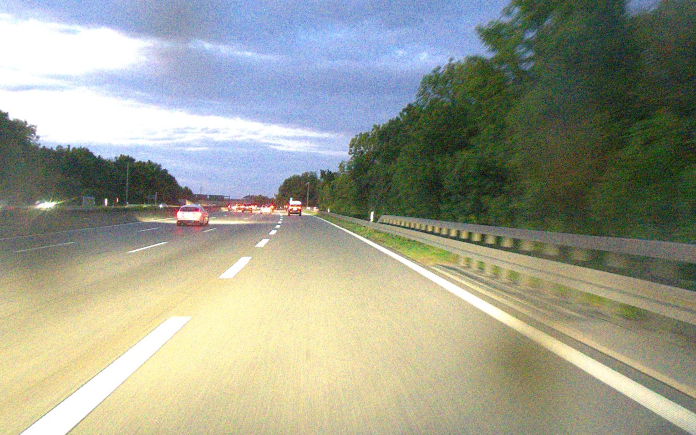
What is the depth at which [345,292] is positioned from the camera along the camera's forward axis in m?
13.2

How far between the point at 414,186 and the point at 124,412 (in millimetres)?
31554

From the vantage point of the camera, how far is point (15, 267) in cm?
1787

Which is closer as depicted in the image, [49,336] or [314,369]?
[314,369]

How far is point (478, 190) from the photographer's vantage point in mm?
32422

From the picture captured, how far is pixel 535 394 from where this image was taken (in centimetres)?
613

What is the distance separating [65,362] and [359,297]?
6.26 m

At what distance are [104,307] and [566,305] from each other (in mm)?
6981

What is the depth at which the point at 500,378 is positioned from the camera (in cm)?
672

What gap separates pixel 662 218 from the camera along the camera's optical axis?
56.0 ft

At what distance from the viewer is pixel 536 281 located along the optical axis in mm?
14255

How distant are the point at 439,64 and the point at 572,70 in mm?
25432

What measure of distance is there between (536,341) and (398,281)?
22.1 feet

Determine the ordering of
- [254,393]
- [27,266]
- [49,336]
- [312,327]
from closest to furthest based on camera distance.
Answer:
1. [254,393]
2. [49,336]
3. [312,327]
4. [27,266]

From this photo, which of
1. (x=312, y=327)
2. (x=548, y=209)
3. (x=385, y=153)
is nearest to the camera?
(x=312, y=327)

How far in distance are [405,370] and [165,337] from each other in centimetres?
312

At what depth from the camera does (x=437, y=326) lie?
970 cm

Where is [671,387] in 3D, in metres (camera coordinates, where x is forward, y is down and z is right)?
(6.43, 1.40, 2.78)

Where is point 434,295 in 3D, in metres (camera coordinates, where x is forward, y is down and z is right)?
(12.97, 1.31, 1.52)

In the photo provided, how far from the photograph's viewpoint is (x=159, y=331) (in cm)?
895

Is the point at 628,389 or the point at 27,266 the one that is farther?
the point at 27,266

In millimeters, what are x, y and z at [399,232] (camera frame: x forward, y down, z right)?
(29145, 565, 2049)

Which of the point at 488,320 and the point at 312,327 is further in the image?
the point at 488,320
